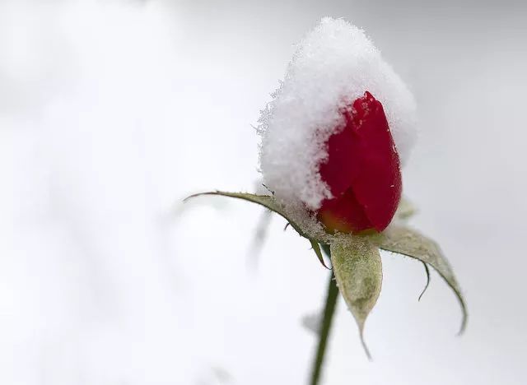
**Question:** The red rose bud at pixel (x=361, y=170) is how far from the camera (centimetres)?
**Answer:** Somewhere near 17.2 cm.

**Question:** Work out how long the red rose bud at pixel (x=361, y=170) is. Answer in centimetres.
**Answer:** 2.3 cm end to end.

